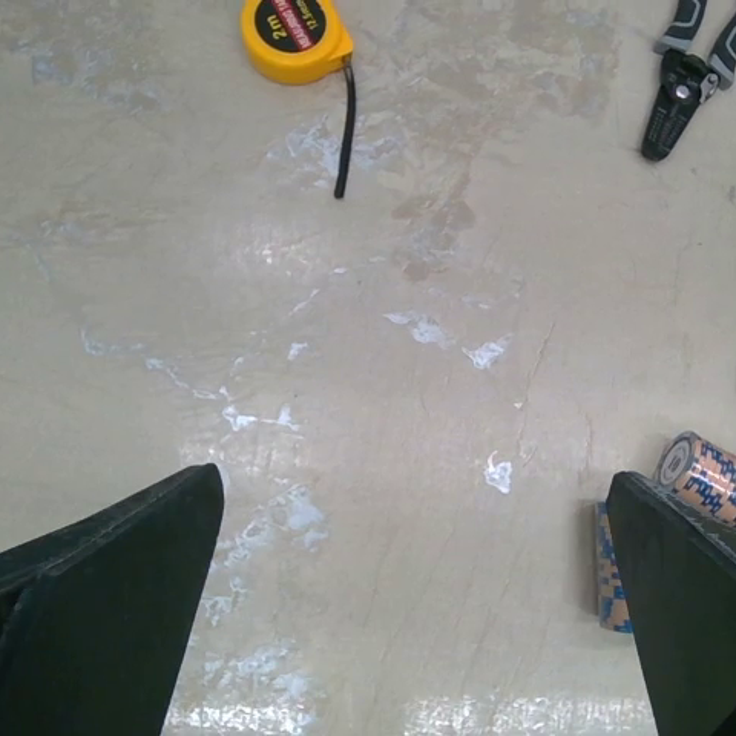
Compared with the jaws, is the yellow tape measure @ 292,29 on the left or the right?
left
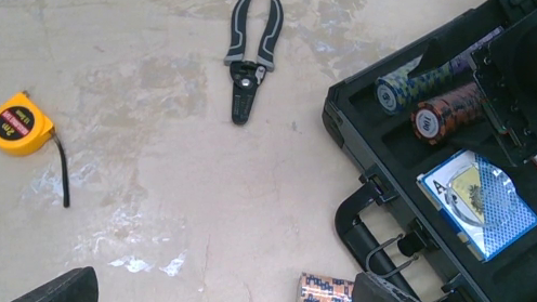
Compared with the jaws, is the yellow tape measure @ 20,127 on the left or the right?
left
